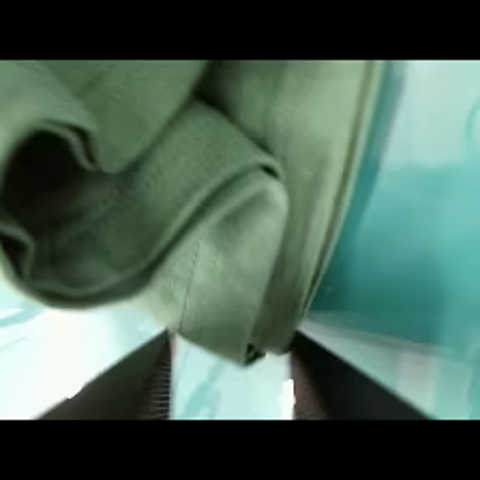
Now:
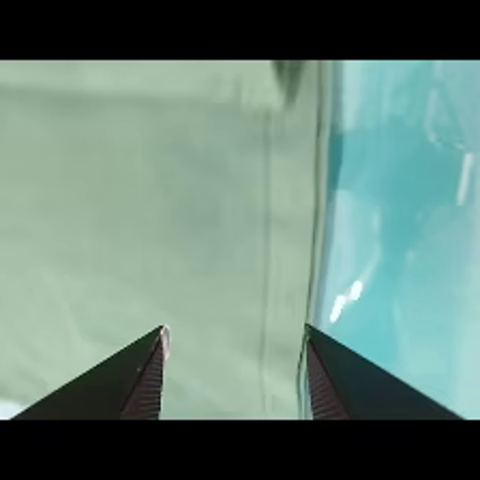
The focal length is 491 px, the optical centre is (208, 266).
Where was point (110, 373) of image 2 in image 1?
on the gripper
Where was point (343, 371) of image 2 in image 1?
on the gripper
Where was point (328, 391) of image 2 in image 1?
on the gripper
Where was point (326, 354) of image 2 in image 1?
on the gripper
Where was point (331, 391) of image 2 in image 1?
on the gripper
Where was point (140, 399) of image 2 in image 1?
on the gripper
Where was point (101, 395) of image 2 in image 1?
on the gripper
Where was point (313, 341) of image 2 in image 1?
on the gripper
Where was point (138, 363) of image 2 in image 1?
on the gripper
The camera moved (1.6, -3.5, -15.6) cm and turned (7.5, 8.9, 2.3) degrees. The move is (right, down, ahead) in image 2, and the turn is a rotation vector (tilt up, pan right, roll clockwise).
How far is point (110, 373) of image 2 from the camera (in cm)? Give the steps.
Same point in image 1: it moves with the camera, so can't triangulate
Estimated depth ≈ 15.3 cm
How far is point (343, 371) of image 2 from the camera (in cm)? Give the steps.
Same point in image 1: it moves with the camera, so can't triangulate
Estimated depth ≈ 15.3 cm
